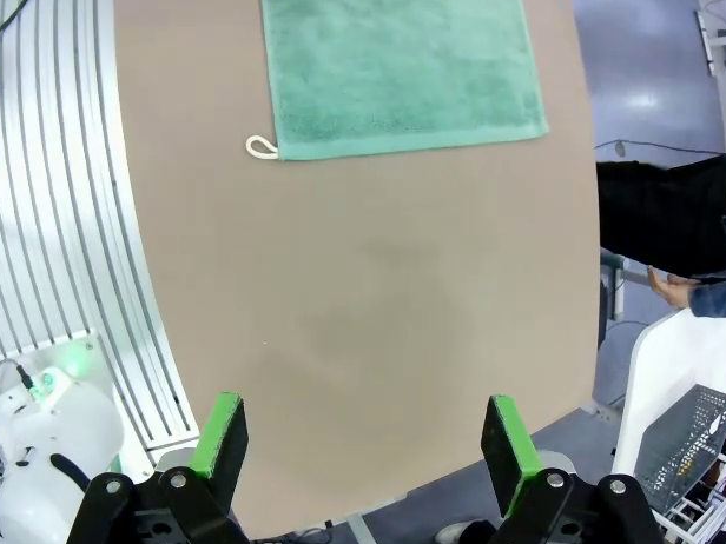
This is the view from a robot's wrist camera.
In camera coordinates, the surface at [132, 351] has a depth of 51 cm.
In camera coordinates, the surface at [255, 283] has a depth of 42 cm.
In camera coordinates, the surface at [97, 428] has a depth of 44 cm.
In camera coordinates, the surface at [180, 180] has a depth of 37 cm.
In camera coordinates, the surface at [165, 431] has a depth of 55 cm.
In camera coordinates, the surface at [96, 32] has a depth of 42 cm.
